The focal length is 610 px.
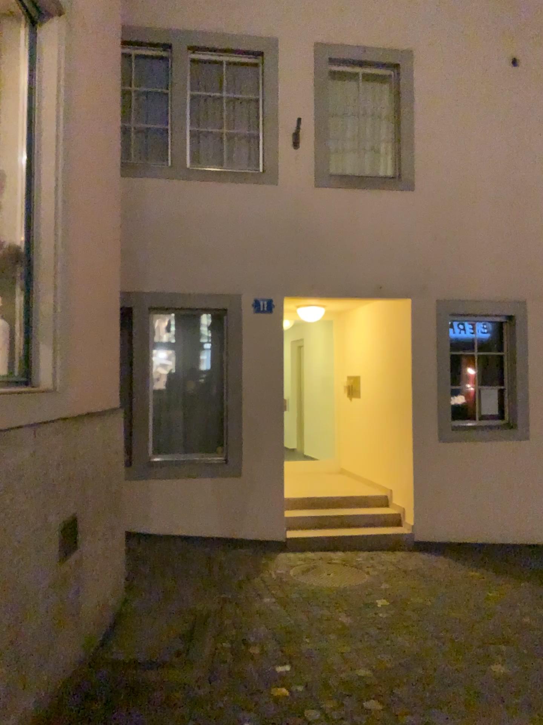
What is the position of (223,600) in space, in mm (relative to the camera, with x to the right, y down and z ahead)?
(-347, 1815, 4473)

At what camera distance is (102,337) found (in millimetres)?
4102

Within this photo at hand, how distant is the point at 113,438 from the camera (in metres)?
4.41

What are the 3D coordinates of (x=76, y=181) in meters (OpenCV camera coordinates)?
(-1.15, -1.03, 3.60)

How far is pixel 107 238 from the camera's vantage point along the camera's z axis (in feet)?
14.0

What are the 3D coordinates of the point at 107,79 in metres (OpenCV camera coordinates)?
(-1.11, -1.87, 4.12)

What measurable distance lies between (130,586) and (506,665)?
8.83 ft

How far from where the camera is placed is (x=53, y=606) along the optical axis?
292 cm

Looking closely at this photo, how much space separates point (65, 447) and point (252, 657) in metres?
1.64

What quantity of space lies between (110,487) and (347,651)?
1.92 metres

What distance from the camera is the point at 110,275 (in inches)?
171

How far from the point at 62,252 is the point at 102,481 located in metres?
1.58

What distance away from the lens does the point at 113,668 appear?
336 cm

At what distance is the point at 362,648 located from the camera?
3.66 m

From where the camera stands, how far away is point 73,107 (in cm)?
361

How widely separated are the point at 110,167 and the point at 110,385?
1545 millimetres

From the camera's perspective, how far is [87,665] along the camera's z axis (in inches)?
133
